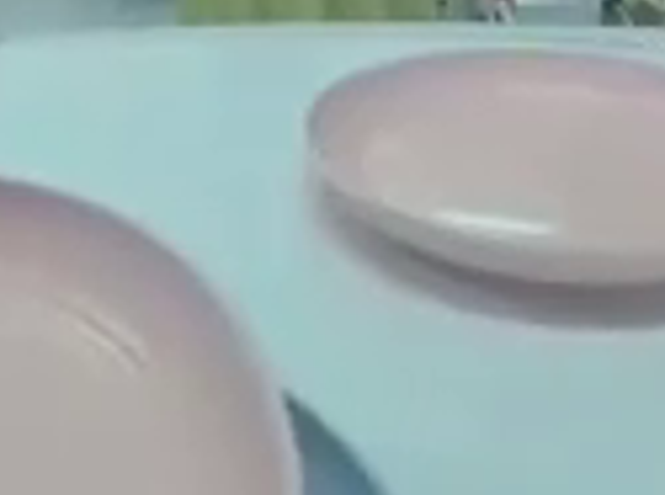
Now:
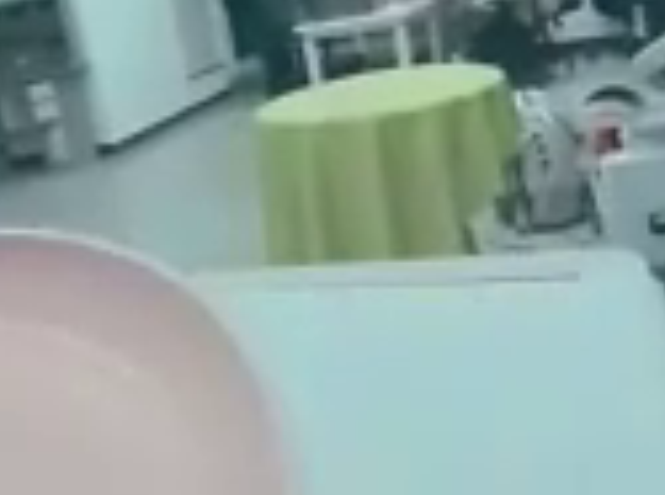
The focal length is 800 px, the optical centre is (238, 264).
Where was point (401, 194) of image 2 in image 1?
[338, 6]
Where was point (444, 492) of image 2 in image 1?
[642, 176]
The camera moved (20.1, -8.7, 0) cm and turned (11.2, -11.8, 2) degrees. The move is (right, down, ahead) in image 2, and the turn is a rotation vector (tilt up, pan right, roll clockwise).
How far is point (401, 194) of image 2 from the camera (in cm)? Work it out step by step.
In image 1: (338, 6)
Lens distortion: small
With the camera's turn undone = (338, 6) rotated by (-11.2, 11.8, -2) degrees = (498, 157)
Shift in x = 498 − 401 = 97 px
Pixels from centre = 498 − 238 = 260 px
Depth = (focal length × move right − pixels from centre × move ahead) / shift = (800 × 20.1 − 260 × 0) / 97 = (16080 − 0) / 97 = 16080 / 97 = 165.8 cm
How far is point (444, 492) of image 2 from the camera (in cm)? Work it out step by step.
In image 1: (642, 176)
Lens distortion: too large to triangulate
Estimated depth ≈ 35.5 cm
